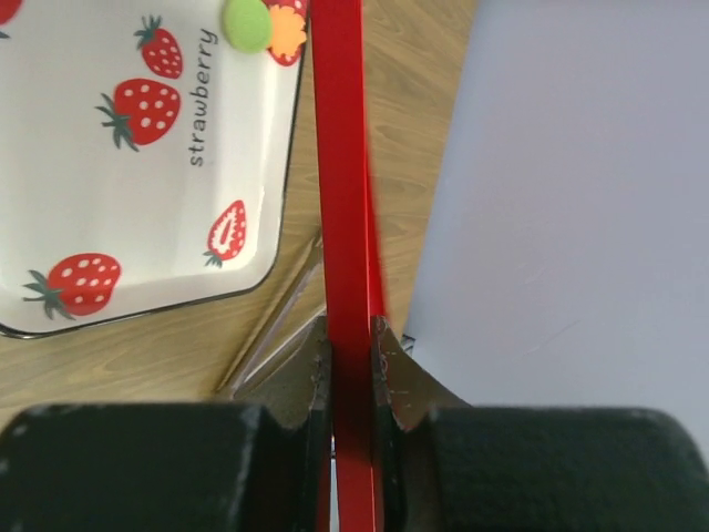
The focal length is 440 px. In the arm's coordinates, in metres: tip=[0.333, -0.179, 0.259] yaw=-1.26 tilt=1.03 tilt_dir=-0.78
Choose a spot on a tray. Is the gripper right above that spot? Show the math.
Tray: pixel (144, 155)
Going straight down, the gripper lands at: (29, 191)
Gap right in the image: about 0.082 m
Gap up in the image: about 0.006 m
Image right, in the arm's axes = (cos(yaw), sin(yaw)) = (cos(-1.26), sin(-1.26)) = (0.306, -0.952)
Image up, in the arm's axes = (-sin(yaw), cos(yaw)) = (0.952, 0.306)
Move = gap right * image right + gap up * image up = 0.082 * (0.306, -0.952) + 0.006 * (0.952, 0.306) = (0.031, -0.076) m
Goal = tip + move = (0.333, -0.179) + (0.031, -0.076) = (0.364, -0.255) m
Length of the move = sqrt(0.031^2 + (-0.076)^2) = 0.082 m
Lined up (within 0.02 m)? 0.082 >= 0.02, so no
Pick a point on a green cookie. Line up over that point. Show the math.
Green cookie: pixel (247, 22)
Going straight down, the gripper lands at: (29, 191)
Gap right in the image: about 0.191 m
Gap up in the image: about 0.097 m
Image right, in the arm's axes = (cos(yaw), sin(yaw)) = (cos(-1.26), sin(-1.26)) = (0.306, -0.952)
Image up, in the arm's axes = (-sin(yaw), cos(yaw)) = (0.952, 0.306)
Move = gap right * image right + gap up * image up = 0.191 * (0.306, -0.952) + 0.097 * (0.952, 0.306) = (0.151, -0.152) m
Goal = tip + move = (0.333, -0.179) + (0.151, -0.152) = (0.484, -0.331) m
Length of the move = sqrt(0.151^2 + (-0.152)^2) = 0.214 m
Lined up already (within 0.02 m)? 0.214 >= 0.02, so no
